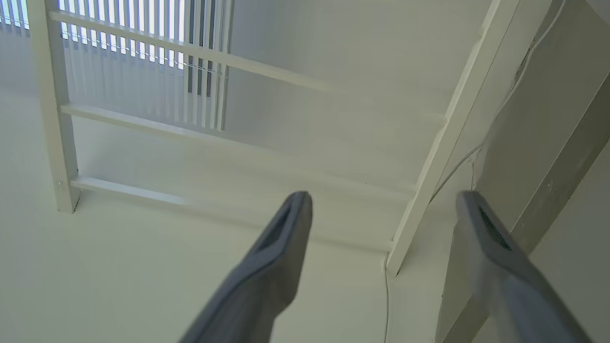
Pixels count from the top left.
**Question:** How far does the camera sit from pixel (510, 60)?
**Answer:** 82.3 centimetres

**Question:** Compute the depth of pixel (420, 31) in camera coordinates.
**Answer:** 87.6 centimetres

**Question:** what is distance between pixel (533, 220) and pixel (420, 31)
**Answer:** 52.5 centimetres

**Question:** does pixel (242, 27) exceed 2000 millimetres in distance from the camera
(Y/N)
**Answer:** N

